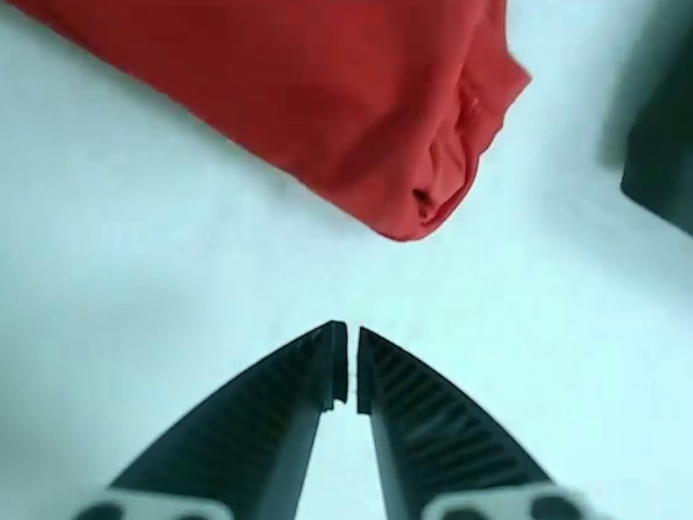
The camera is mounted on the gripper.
- farther object (the surface at (649, 67) | the surface at (620, 513)): The surface at (620, 513).
- the surface at (289, 148)–the surface at (488, 90) distance: 6.3 centimeters.
- depth reading for the surface at (488, 90): 16.8 centimeters.
- the surface at (344, 272) depth: 18.1 centimeters.
- which farther the surface at (165, 4) or the surface at (371, 264): The surface at (371, 264).
- measured distance the surface at (344, 272) to the surface at (620, 513): 14.2 centimeters.
